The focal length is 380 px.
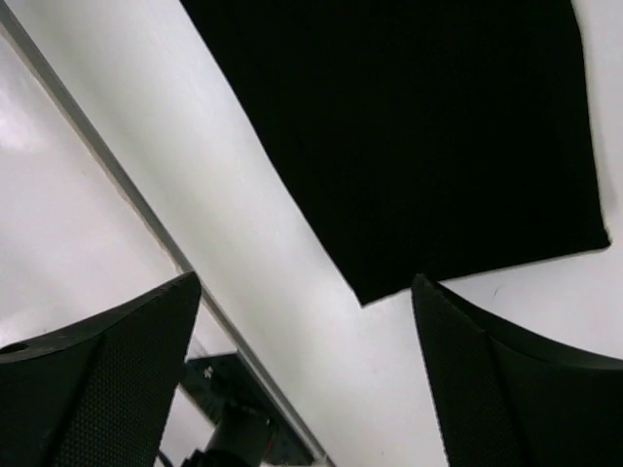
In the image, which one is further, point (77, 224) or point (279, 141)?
point (77, 224)

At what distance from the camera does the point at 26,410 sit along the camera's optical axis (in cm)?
6.1

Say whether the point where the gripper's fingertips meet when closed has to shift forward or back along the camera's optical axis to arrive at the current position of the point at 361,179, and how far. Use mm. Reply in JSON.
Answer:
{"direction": "forward", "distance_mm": 110}

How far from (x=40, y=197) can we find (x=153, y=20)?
0.22 meters

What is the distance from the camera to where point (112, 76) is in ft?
0.90

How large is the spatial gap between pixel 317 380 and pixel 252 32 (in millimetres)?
326

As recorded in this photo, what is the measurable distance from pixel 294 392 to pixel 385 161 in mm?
291

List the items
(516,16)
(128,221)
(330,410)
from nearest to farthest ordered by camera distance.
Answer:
(516,16), (128,221), (330,410)

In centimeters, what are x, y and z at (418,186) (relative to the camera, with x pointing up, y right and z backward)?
(2.9, 6.4, -25.2)

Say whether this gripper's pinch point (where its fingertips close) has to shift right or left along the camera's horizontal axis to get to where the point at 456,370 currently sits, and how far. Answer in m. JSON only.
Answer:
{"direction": "right", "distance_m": 0.041}

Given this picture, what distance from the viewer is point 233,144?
0.28m

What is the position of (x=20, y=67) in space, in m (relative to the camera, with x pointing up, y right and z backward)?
(0.124, -0.227, -0.287)

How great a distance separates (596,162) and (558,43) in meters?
0.07

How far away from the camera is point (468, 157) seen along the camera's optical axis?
0.762 feet

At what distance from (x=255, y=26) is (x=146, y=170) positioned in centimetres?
15.4

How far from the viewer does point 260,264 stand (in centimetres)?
33.2

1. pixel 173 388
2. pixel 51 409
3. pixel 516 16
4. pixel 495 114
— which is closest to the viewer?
pixel 51 409

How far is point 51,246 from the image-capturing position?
1.287 feet

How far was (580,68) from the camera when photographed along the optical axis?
0.635ft

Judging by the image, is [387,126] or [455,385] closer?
[455,385]

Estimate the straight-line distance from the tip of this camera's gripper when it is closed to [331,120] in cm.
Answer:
13.0

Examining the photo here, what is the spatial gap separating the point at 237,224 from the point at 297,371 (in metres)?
0.18

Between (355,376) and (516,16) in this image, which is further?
(355,376)

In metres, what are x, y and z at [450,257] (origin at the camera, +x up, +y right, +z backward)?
(-0.019, 0.093, -0.274)

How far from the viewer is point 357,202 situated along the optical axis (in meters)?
0.27

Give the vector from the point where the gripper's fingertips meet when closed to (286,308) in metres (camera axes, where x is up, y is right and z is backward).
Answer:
(-0.053, -0.025, -0.204)

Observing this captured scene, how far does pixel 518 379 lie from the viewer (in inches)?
2.66
